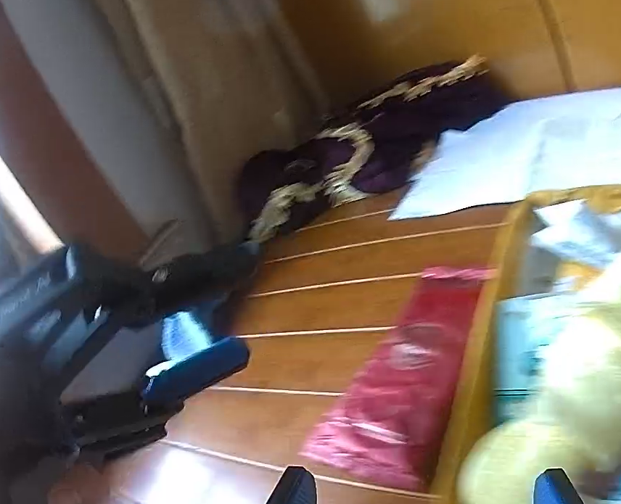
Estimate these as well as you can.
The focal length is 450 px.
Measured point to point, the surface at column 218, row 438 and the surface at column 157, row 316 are 23 centimeters apart.
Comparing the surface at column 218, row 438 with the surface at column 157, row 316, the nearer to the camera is the surface at column 157, row 316.
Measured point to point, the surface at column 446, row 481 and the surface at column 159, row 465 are 29 centimeters apart.
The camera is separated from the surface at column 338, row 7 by 67 centimeters.
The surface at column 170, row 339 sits 47 centimeters from the camera.
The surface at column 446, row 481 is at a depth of 16 centimeters.
